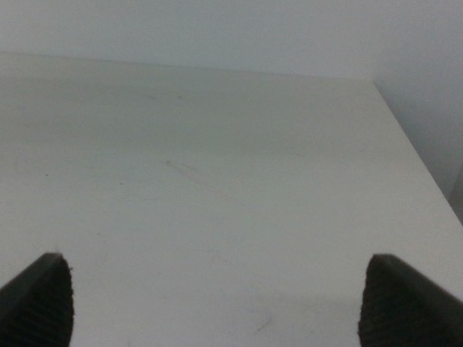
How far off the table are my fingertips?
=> ~15.9 cm
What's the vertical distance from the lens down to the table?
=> ~24.6 cm
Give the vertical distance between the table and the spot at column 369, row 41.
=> ~5.0 cm
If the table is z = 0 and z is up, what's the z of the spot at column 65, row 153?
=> ~0.0 cm
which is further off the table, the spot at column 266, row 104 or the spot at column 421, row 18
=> the spot at column 421, row 18
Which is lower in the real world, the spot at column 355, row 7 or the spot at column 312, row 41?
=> the spot at column 312, row 41
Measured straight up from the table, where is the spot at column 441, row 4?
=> ~10.1 cm
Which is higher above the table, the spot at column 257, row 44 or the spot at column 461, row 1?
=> the spot at column 461, row 1
